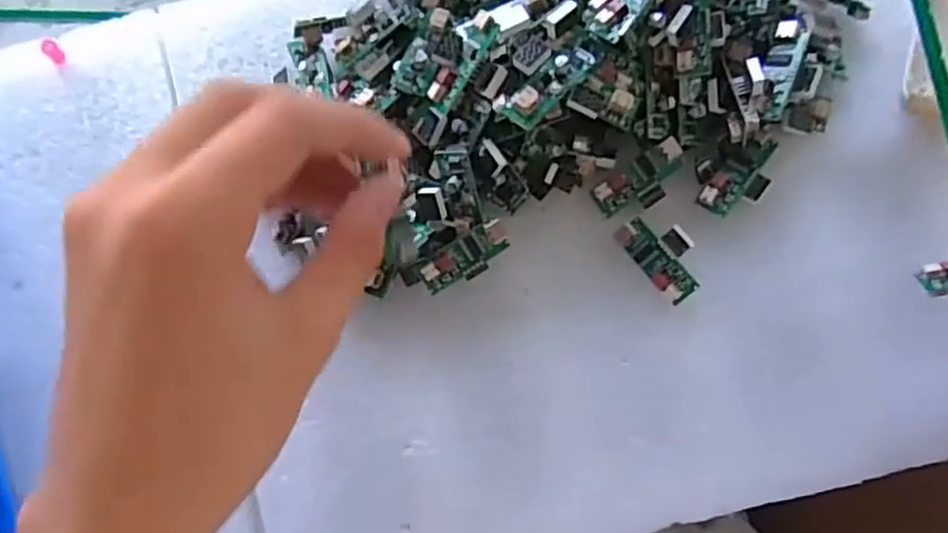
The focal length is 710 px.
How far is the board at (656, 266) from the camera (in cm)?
29.1
